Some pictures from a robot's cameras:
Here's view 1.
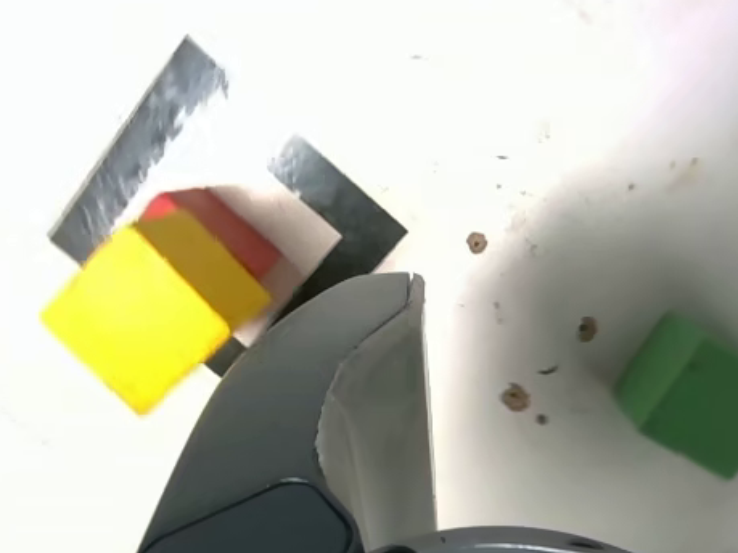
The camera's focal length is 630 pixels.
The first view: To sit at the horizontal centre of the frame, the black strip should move right.
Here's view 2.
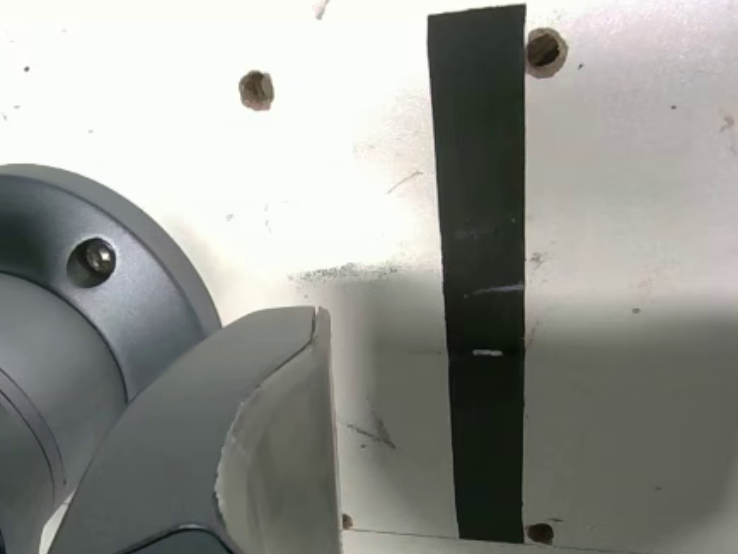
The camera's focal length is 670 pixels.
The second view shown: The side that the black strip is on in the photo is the right.
